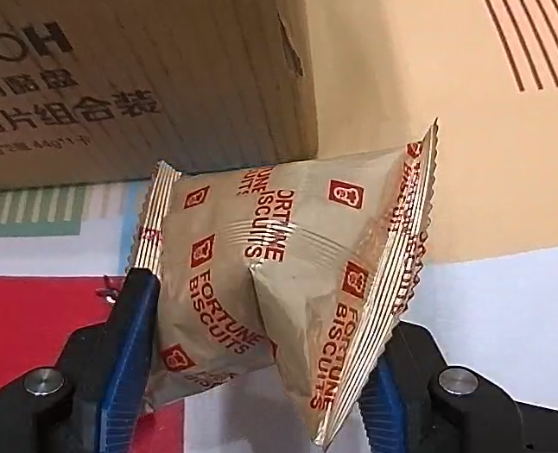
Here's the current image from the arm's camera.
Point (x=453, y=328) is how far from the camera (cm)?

About 17.5 centimeters from the camera.

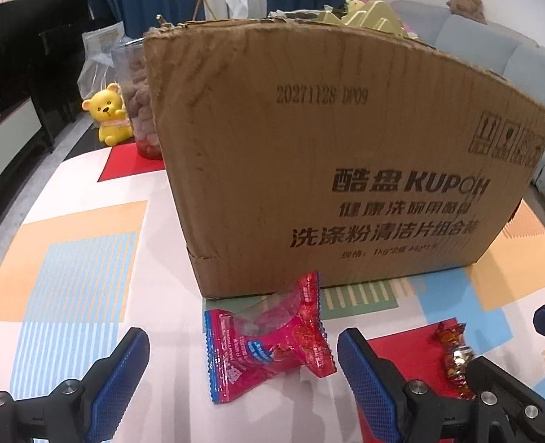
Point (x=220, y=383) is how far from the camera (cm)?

About 12.6 centimeters from the camera.

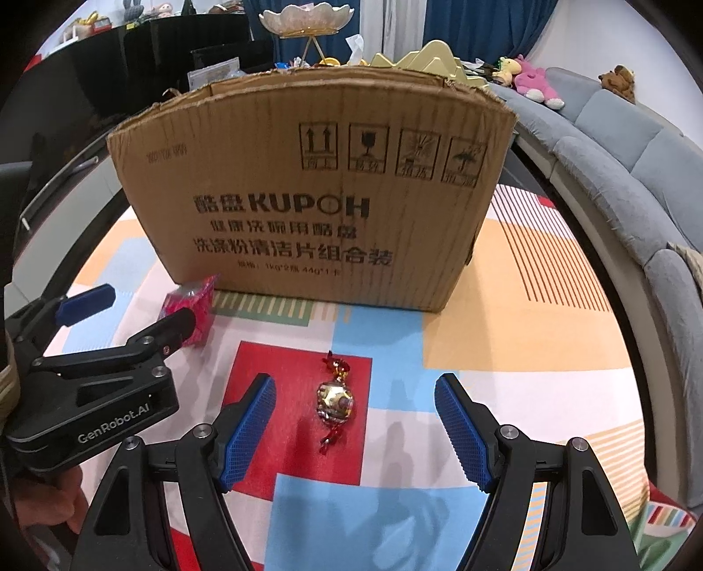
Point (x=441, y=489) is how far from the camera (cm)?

About 12.9 centimeters from the camera.

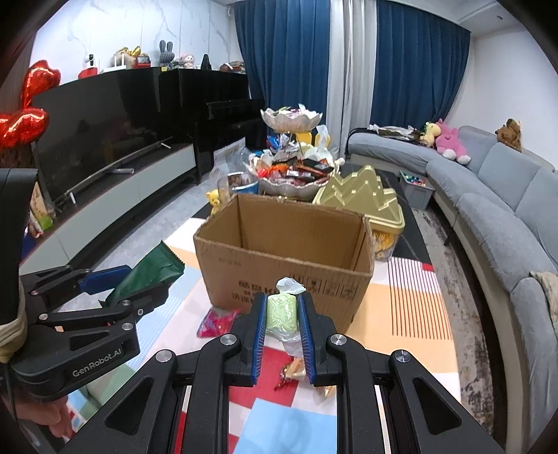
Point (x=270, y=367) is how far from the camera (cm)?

About 27.5 centimeters from the camera.

